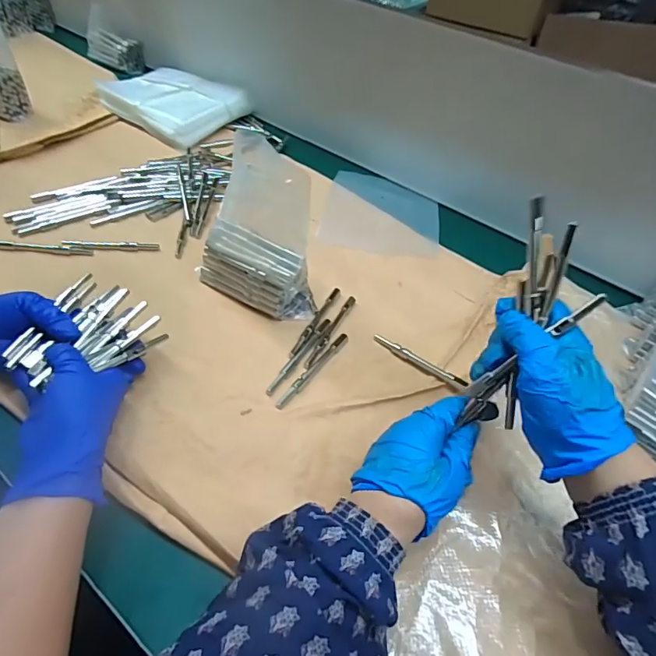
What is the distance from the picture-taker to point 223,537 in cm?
33.1

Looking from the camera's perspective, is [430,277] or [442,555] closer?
[442,555]

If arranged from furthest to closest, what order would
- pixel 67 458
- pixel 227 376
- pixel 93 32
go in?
pixel 93 32, pixel 227 376, pixel 67 458

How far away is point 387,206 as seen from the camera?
0.650 metres

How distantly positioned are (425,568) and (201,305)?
0.343m

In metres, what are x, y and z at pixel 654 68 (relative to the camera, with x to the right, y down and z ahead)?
(1.250, -0.993, 1.723)

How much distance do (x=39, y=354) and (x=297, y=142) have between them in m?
0.545

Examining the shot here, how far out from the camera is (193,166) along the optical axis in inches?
26.59

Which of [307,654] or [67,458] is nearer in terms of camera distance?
[307,654]

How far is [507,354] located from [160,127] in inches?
25.92

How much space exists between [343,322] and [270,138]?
42.2cm

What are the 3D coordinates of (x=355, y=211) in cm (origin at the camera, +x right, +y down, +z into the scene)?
(3.9, -16.6, 63.9)

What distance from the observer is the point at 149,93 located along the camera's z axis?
782mm

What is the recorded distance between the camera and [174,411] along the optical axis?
413 millimetres

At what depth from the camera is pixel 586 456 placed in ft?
0.904

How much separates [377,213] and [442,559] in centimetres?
44.9

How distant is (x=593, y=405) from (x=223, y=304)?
371mm

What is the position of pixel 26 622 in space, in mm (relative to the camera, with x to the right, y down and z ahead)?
(-174, 170, 259)

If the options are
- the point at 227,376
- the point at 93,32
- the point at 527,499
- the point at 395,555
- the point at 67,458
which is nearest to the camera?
the point at 395,555

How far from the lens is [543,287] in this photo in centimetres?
32.4

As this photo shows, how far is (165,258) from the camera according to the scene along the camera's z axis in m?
0.557

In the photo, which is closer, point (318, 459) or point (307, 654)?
point (307, 654)

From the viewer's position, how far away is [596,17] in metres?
1.668
